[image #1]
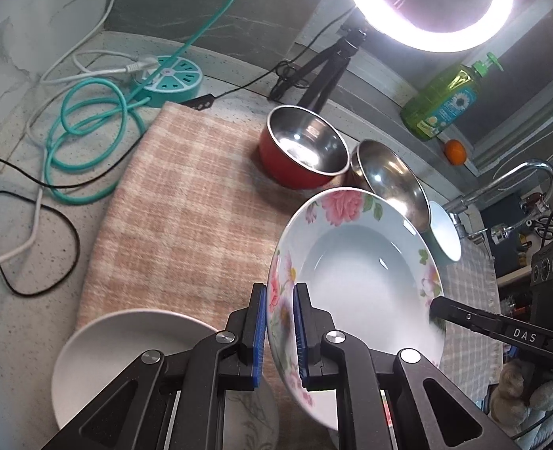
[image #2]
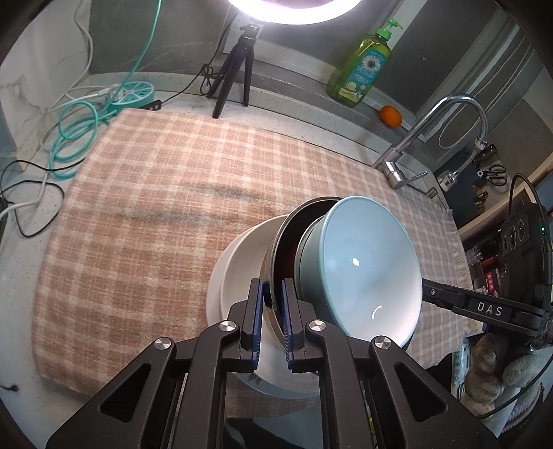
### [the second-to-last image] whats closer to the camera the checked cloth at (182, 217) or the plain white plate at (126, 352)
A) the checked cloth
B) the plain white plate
B)

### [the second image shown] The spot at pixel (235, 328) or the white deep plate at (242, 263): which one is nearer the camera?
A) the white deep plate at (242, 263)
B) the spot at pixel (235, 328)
B)

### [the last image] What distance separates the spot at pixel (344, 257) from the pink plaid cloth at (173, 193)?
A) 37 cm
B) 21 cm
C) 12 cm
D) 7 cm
B)

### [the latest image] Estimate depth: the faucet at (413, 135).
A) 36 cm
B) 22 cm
A)

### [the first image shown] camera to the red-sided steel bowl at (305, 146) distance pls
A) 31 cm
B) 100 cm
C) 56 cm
A)

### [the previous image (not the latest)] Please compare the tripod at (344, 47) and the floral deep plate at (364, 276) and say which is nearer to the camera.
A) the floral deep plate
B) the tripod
A)

